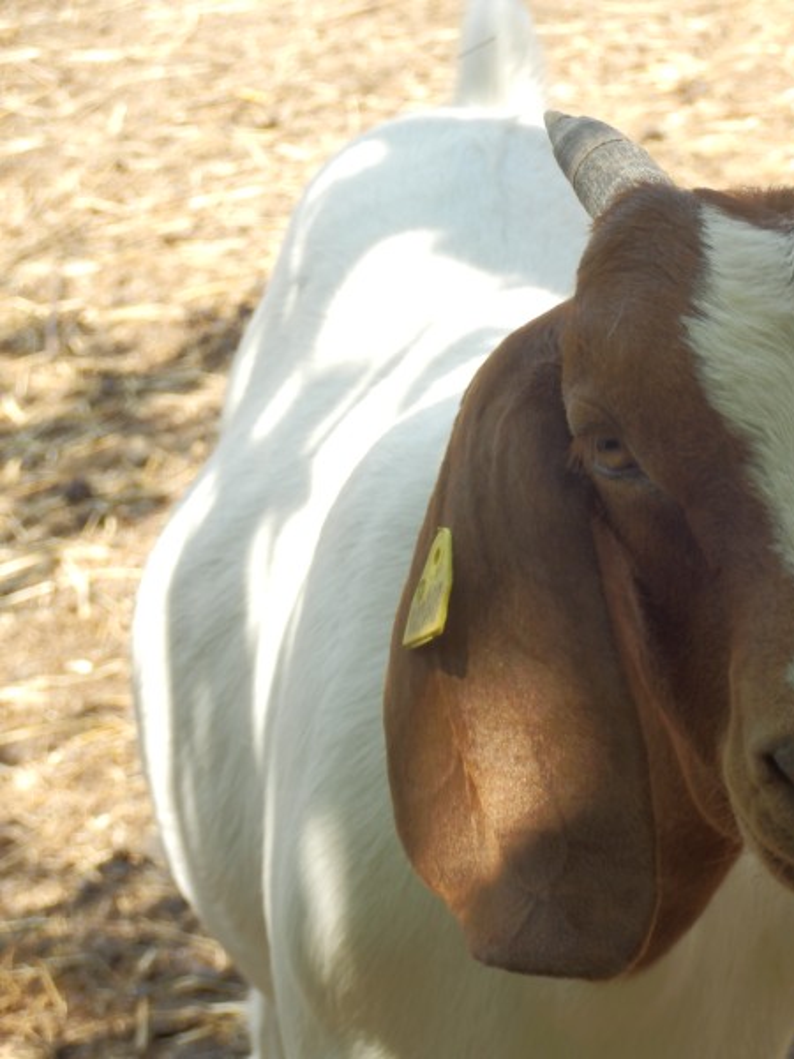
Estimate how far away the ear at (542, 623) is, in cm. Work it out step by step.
Opposite edges: (477, 375), (653, 960)
Real size: about 20.4 cm
Apparent size = sqrt((653 - 477)^2 + (960 - 375)^2) = 611 px
Focal length: about 5630 px
Depth = focal length * real size / apparent size = 5630 * 20.4 / 611 = 188.0 cm
